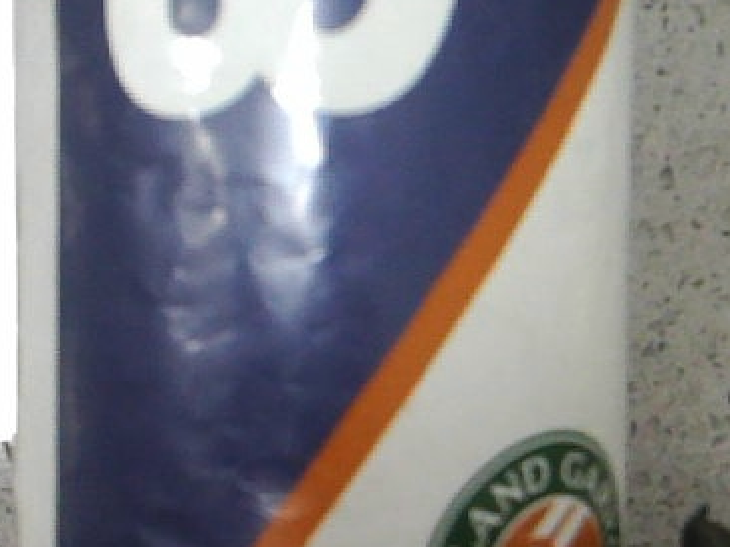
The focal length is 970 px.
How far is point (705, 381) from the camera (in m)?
0.166
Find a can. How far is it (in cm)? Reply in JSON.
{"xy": [314, 286], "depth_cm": 7.4}
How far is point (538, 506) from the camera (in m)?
0.080
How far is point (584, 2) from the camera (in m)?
0.078
